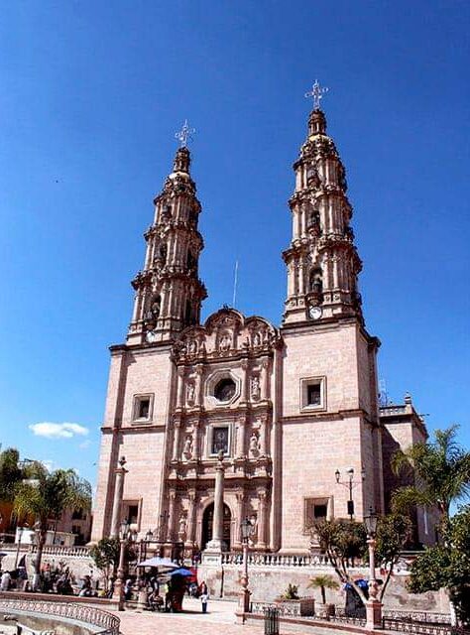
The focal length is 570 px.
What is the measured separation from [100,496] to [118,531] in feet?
14.5

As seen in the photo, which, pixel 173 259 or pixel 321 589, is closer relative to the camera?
pixel 321 589

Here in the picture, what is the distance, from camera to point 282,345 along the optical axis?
34.4 m

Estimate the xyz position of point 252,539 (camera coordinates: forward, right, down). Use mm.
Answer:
(30844, 935, 11935)

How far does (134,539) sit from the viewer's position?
110 feet

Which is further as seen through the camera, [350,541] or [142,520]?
[142,520]

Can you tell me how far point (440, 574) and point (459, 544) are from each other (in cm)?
103

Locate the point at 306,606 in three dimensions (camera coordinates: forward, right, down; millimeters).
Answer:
(19812, 2487, 9999)

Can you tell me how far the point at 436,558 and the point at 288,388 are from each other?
56.8 ft

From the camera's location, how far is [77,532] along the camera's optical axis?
186 feet

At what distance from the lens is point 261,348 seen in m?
35.2

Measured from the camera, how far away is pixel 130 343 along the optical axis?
3997 cm

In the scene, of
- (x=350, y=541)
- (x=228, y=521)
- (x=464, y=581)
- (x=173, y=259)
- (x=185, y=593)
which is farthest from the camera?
(x=173, y=259)

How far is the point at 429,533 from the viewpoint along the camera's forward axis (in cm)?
3416

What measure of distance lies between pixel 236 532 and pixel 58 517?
9641 millimetres

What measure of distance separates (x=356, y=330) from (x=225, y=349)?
8.64 meters

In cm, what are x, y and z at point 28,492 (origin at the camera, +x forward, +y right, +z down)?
(3031, -1094, 926)

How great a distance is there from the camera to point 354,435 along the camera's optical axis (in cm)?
2994

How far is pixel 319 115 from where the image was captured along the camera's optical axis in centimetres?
4431

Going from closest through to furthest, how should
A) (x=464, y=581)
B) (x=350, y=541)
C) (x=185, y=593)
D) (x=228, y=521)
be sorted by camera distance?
(x=464, y=581), (x=350, y=541), (x=185, y=593), (x=228, y=521)

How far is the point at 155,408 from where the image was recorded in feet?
121

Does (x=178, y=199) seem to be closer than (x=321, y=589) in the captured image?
No

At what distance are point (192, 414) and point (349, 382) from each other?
398 inches
